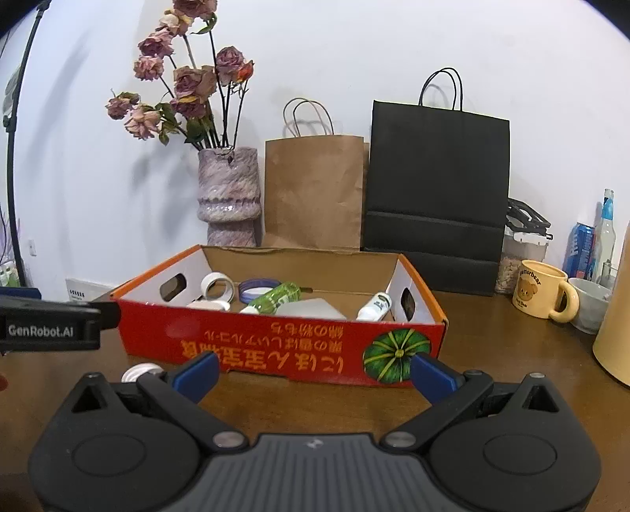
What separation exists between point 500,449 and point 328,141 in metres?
0.558

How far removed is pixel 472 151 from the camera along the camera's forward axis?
16.09 inches

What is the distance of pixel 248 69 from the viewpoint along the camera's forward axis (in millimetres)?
339

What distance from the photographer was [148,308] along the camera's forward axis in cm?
24.5

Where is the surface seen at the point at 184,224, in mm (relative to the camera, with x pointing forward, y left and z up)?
(705, 347, 158)

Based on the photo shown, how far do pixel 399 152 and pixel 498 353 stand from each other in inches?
13.75

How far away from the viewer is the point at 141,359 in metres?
0.273

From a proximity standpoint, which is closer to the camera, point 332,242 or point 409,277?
point 409,277

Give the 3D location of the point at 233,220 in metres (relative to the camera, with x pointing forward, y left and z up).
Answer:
(0.541, 0.160, 0.124)

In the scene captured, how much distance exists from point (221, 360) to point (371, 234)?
13.37 inches

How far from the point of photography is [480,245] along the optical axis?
45.4 cm

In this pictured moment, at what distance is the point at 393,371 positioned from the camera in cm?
24.7

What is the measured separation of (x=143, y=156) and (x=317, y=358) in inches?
30.25

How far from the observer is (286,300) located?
383 mm

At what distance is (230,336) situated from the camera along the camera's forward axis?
0.247 meters

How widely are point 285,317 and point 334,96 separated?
20.33 inches

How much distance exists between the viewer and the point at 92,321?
106 millimetres

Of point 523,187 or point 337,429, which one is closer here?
point 337,429

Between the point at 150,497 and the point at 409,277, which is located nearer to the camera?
the point at 150,497

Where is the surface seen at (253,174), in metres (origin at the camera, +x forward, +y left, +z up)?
(0.544, 0.125, 0.219)

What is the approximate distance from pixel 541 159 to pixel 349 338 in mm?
613

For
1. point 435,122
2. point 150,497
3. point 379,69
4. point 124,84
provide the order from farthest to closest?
point 124,84
point 379,69
point 435,122
point 150,497

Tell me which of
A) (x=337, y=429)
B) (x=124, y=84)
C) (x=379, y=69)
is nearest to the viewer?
(x=337, y=429)
